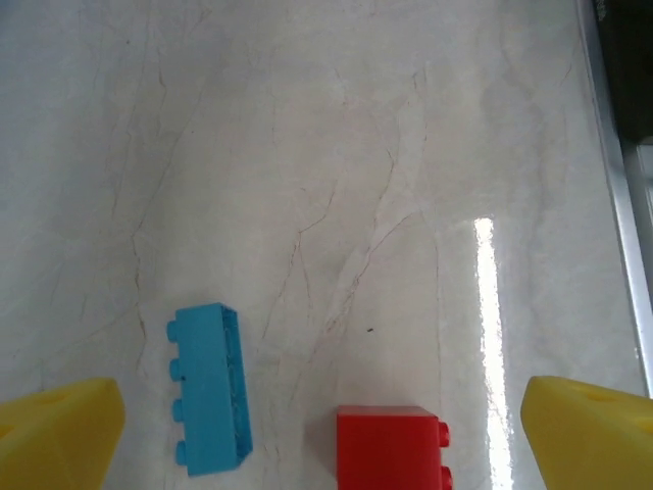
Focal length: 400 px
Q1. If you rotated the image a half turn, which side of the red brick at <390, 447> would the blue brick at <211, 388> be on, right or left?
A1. right

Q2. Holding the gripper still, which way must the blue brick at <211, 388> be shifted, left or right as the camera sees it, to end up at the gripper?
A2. right

